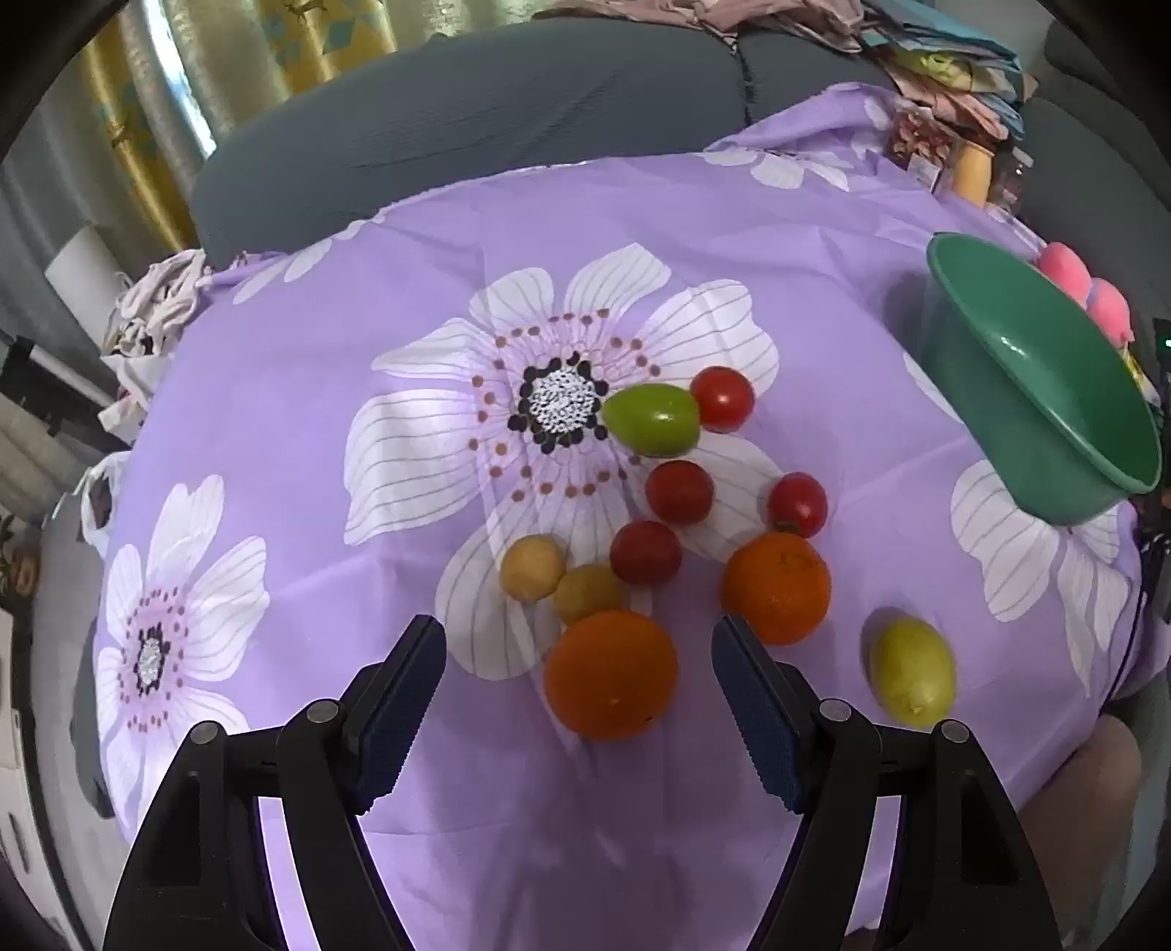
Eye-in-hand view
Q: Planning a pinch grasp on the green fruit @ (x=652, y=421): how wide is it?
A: 43 millimeters
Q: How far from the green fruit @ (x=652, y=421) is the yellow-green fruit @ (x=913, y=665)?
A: 147 millimeters
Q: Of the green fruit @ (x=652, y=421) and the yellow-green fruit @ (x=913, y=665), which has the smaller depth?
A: The yellow-green fruit
